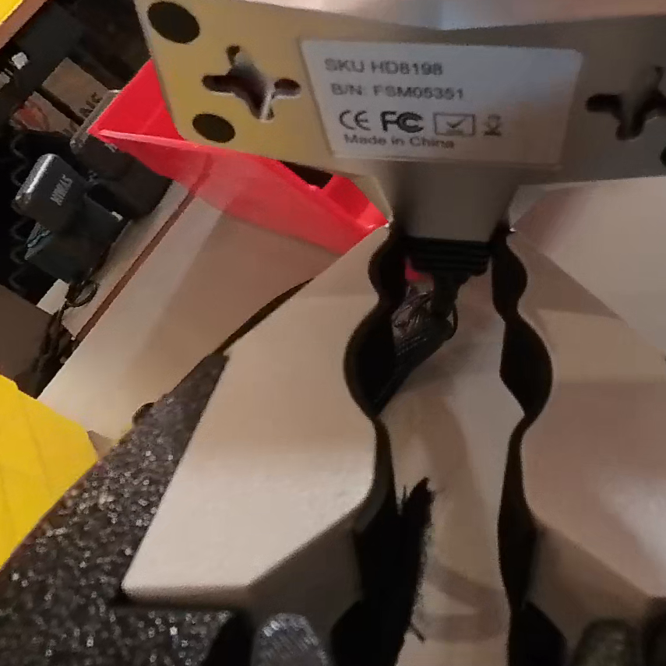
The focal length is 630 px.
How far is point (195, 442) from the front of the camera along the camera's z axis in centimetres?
8.5

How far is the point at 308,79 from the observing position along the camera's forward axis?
95mm

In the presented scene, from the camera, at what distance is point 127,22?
12.724 ft

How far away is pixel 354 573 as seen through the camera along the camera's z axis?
74 millimetres

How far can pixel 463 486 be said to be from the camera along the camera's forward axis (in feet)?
0.718

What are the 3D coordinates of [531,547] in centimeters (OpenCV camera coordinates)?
(2.3, 2.4, 6.9)

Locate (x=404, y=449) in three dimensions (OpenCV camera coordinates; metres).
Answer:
(0.031, 0.045, 0.248)

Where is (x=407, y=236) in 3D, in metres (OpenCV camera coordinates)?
(0.017, -0.020, 0.129)

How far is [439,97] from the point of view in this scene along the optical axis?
9.2cm

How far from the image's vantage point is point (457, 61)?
86 millimetres

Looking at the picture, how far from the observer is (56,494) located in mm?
317

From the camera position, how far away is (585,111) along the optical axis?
88mm
